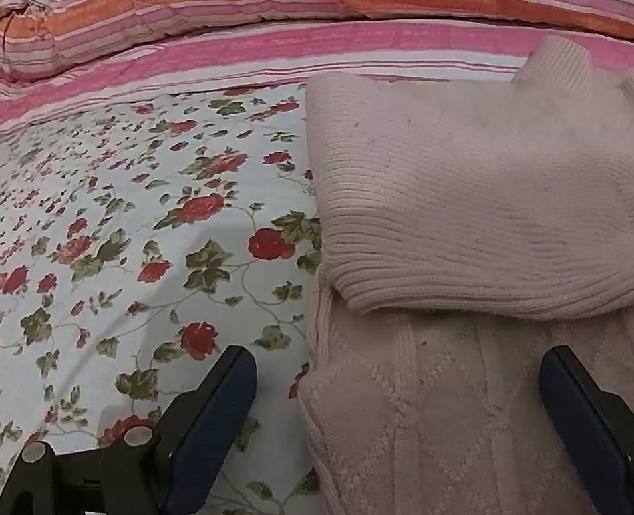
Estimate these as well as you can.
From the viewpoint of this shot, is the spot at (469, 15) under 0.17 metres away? no
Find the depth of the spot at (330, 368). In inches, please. 4.4
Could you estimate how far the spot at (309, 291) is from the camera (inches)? 5.5
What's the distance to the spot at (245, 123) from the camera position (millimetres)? 246
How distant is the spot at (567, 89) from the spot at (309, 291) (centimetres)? 20.8
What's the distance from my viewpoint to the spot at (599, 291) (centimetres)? 9.8
